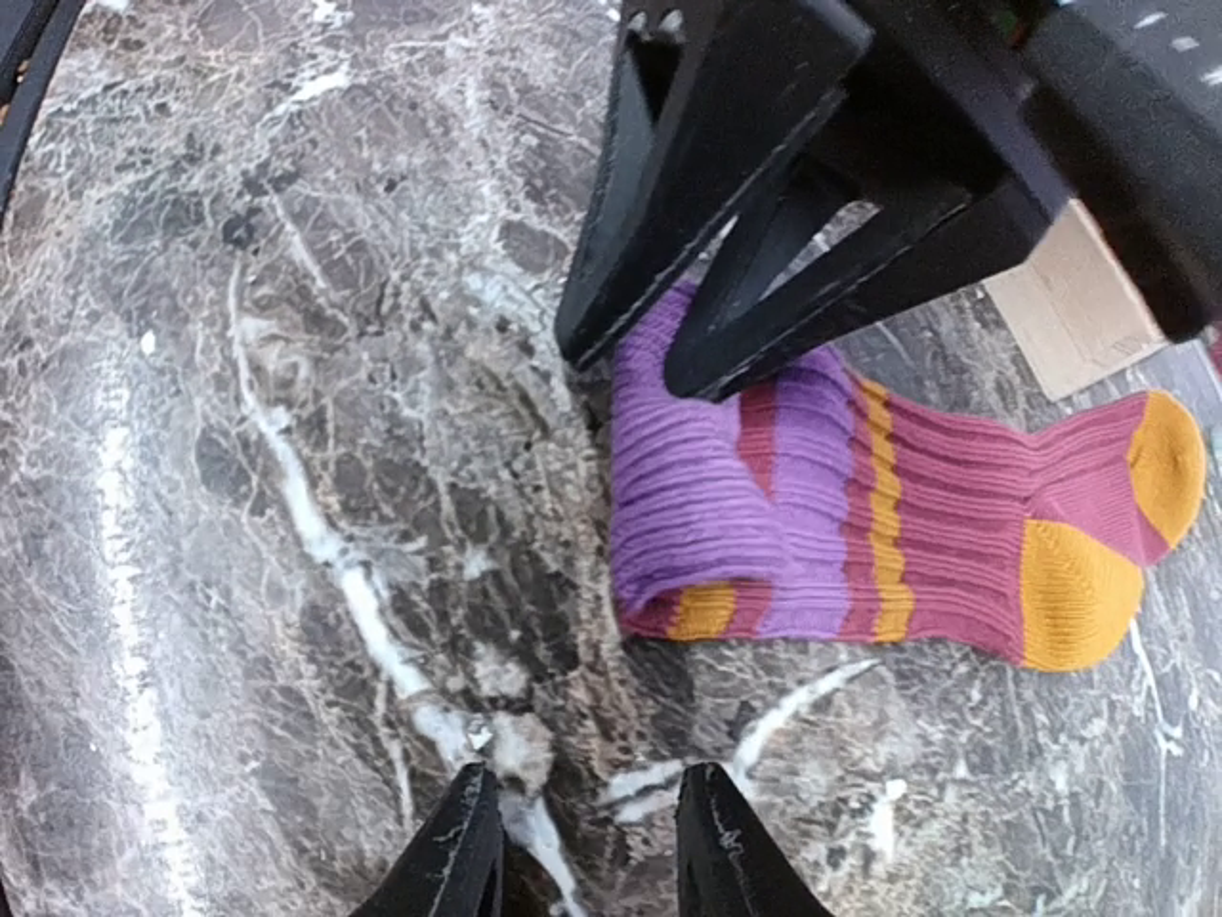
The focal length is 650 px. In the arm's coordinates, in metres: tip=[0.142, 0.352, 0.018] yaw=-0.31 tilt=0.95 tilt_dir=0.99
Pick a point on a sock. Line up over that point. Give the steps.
Sock: at (821, 507)
Where the gripper would land: (570, 788)
Error right in the picture ≈ 0.052 m
Error up in the picture ≈ 0.055 m
Picture right, in the arm's axes = (cos(yaw), sin(yaw)) = (cos(-0.31), sin(-0.31)) = (0.952, -0.305)
Picture up, in the arm's axes = (-sin(yaw), cos(yaw)) = (0.305, 0.952)
Move = error right * picture right + error up * picture up = 0.052 * (0.952, -0.305) + 0.055 * (0.305, 0.952) = (0.066, 0.036) m
Goal = tip + move = (0.142, 0.352) + (0.066, 0.036) = (0.208, 0.388) m
Length of the move = sqrt(0.066^2 + 0.036^2) = 0.075 m
Lined up already (within 0.02 m)? 0.075 >= 0.02, so no
